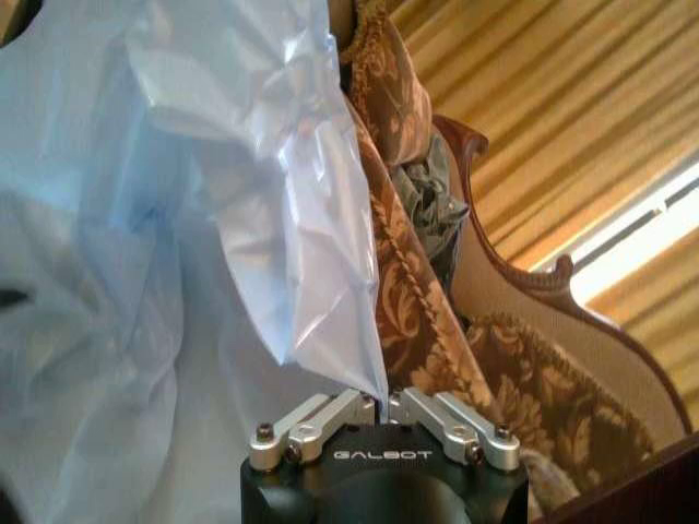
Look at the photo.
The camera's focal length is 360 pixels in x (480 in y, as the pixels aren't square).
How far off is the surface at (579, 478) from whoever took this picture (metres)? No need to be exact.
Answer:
Looks like 1.18 m.
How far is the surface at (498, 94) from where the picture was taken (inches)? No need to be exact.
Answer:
Around 88 in.
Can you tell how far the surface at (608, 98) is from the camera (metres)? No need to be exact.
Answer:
It's roughly 2.00 m from the lens.
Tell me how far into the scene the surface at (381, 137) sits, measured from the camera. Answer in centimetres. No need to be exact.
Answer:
Close to 104 cm.
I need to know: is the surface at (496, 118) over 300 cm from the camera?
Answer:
nope
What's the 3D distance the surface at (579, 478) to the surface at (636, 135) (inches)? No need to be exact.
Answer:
Around 60 in.
